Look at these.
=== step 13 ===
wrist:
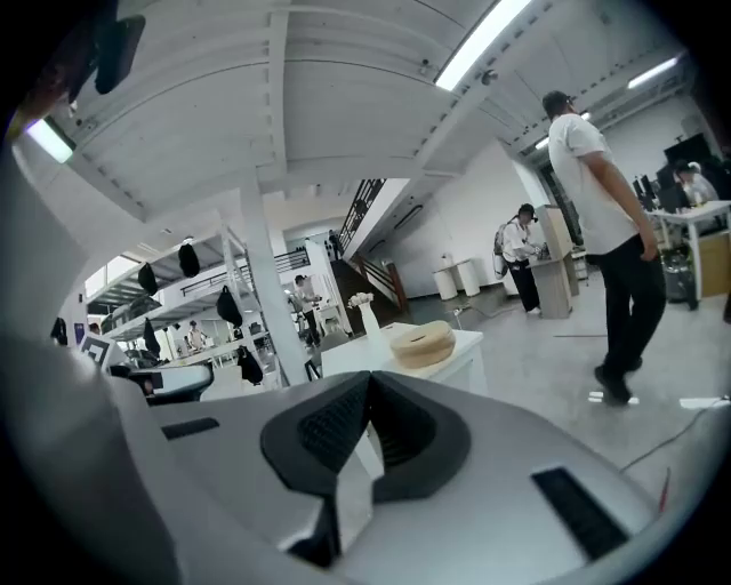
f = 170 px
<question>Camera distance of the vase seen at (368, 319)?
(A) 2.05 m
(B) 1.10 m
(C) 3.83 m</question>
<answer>B</answer>
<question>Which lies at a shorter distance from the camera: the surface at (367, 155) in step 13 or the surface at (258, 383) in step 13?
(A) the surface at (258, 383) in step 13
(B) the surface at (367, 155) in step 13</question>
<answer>A</answer>
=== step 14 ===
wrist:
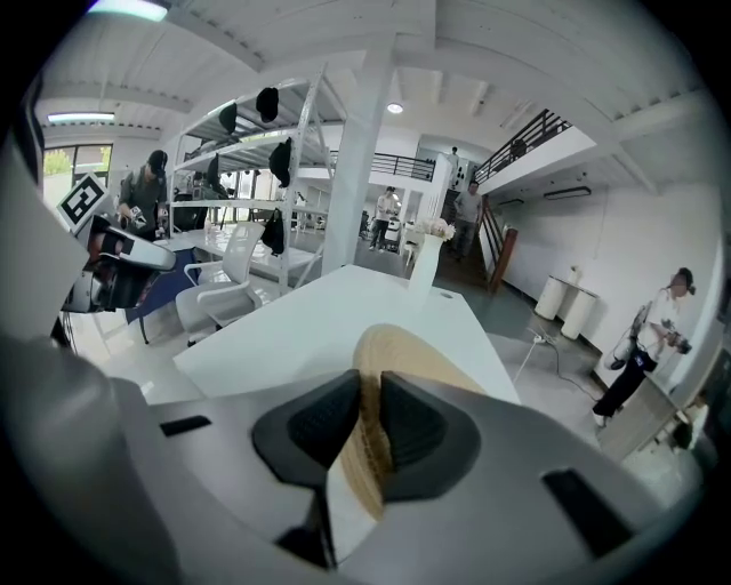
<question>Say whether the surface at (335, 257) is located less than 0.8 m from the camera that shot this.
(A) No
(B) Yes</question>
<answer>A</answer>
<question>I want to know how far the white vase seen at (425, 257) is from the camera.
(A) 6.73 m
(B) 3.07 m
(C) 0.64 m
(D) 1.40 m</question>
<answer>C</answer>
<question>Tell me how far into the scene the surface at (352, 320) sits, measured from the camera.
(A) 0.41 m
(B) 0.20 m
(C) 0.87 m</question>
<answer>A</answer>
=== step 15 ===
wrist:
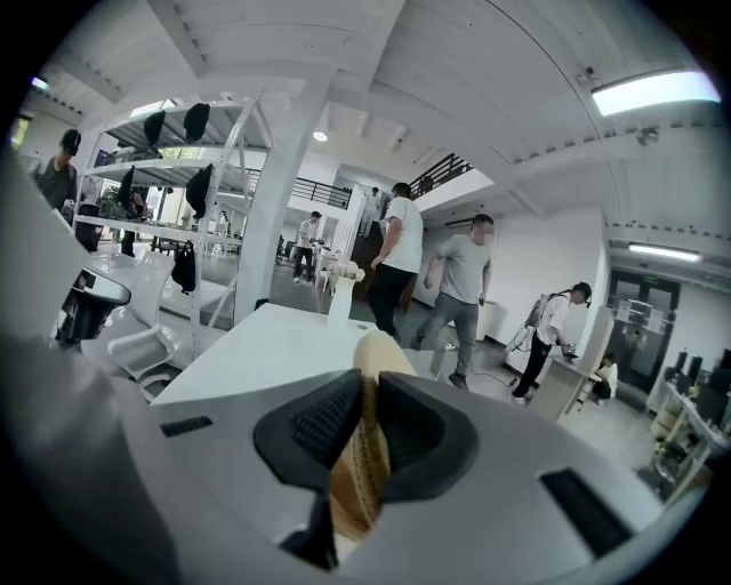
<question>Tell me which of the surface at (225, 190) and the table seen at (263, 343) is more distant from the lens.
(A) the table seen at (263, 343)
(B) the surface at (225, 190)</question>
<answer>B</answer>
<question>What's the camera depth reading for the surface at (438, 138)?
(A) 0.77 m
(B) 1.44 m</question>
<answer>B</answer>
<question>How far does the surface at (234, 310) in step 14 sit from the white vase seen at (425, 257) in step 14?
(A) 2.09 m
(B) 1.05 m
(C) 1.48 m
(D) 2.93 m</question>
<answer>B</answer>
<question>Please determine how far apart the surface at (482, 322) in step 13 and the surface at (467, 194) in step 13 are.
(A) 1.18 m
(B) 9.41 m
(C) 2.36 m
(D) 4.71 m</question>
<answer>C</answer>
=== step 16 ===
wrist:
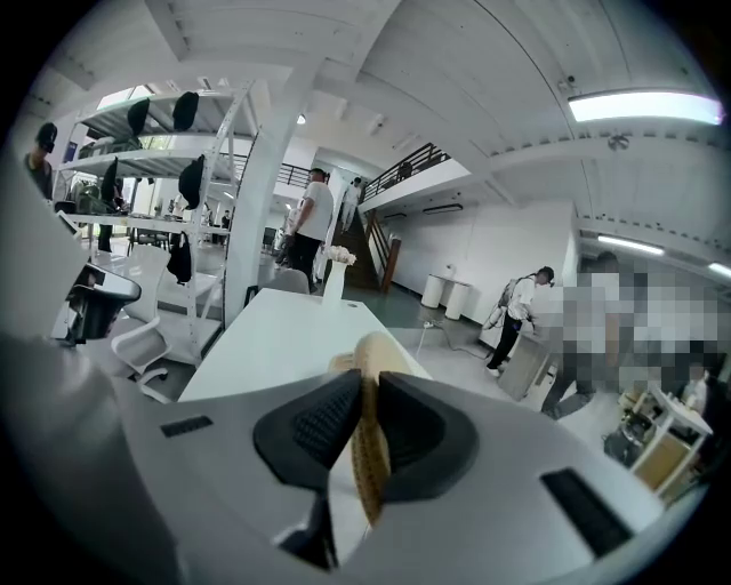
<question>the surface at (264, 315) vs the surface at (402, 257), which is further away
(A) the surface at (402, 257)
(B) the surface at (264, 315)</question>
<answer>A</answer>
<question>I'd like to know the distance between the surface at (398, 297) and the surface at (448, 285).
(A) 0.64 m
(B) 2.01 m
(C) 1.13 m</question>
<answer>C</answer>
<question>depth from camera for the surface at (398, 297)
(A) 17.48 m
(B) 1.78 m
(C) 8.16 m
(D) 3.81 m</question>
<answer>D</answer>
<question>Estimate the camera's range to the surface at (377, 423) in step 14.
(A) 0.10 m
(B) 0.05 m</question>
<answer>A</answer>
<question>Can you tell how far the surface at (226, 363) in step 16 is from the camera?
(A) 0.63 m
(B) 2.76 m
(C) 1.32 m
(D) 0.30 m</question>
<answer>D</answer>
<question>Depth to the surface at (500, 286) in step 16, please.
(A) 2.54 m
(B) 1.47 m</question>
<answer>A</answer>
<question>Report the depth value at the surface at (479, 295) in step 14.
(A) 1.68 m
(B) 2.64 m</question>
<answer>B</answer>
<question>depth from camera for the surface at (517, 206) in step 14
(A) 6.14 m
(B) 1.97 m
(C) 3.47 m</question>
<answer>C</answer>
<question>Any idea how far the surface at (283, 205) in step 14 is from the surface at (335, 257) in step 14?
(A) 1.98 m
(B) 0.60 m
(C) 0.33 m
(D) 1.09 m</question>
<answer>B</answer>
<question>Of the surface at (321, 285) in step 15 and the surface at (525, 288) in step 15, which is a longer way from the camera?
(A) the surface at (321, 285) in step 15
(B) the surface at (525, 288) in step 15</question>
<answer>A</answer>
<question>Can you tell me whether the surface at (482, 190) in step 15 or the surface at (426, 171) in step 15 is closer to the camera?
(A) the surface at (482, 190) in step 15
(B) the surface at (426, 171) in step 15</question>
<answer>A</answer>
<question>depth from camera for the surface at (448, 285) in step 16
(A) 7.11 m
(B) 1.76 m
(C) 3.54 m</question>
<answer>C</answer>
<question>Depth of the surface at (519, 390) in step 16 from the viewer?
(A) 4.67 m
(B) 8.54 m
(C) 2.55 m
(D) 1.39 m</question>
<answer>D</answer>
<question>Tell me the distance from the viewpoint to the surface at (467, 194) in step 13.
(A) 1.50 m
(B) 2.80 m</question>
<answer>B</answer>
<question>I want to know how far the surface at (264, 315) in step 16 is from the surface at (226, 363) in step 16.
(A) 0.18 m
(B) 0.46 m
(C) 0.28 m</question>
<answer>C</answer>
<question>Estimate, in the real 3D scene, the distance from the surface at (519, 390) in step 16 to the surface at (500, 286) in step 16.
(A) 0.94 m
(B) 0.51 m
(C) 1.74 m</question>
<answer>C</answer>
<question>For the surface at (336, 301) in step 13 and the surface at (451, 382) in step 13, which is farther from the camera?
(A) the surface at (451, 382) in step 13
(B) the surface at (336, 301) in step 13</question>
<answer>B</answer>
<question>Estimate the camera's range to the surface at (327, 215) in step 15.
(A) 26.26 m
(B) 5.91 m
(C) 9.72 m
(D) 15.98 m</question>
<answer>B</answer>
